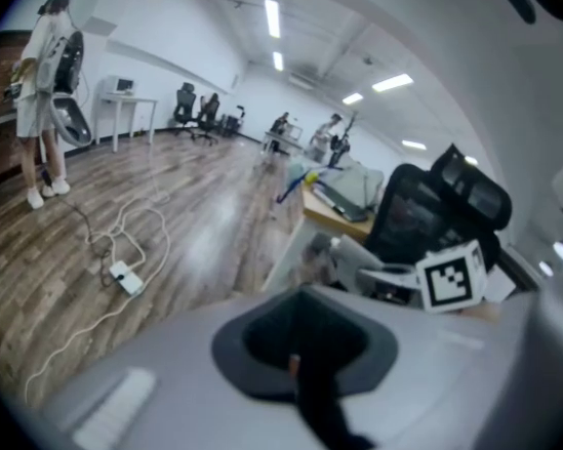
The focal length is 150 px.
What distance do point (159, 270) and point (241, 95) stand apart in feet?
19.877

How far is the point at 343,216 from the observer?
461 millimetres

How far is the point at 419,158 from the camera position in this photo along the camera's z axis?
4138mm

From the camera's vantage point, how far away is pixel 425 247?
1.153 feet

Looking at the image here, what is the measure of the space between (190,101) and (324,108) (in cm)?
413.0

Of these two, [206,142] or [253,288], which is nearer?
[253,288]

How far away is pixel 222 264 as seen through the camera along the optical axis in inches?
40.22

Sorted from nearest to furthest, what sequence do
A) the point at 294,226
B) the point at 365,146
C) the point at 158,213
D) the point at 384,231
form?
the point at 384,231, the point at 158,213, the point at 294,226, the point at 365,146

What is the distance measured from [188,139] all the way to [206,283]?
11.076 ft

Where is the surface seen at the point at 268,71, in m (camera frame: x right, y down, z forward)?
(-0.601, -5.305, 3.886)

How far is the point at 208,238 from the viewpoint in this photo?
1.157 meters

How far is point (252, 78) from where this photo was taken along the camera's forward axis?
4.054 meters

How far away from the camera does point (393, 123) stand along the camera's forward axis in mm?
3536

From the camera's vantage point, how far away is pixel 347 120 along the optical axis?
4.342 meters

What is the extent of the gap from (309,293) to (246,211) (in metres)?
1.598

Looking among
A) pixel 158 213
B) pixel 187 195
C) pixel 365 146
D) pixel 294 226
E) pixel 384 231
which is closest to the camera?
pixel 384 231

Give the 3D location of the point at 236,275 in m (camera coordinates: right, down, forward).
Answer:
(-0.303, 0.337, 1.005)

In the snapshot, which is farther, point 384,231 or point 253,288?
point 253,288

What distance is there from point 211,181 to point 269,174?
1.266m

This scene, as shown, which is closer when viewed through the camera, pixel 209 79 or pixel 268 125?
pixel 209 79

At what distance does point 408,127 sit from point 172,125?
646.0 cm

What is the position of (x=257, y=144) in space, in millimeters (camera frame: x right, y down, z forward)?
(-926, -3009, 5283)

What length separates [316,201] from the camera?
47.7cm
